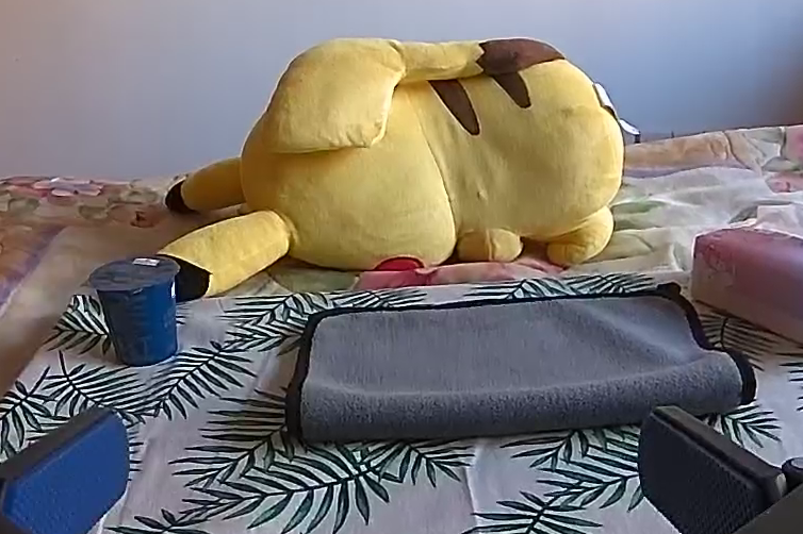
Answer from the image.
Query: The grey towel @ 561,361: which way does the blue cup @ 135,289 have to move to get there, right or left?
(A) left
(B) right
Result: B
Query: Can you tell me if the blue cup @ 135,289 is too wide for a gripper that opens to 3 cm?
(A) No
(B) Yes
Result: B
